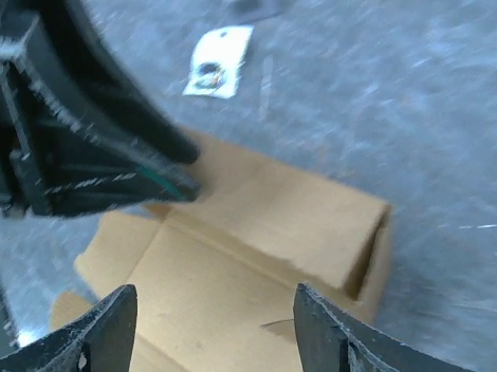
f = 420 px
Does the TCP fall short of the box seen at (216,266) after 7.1 inches along its heading? Answer: No
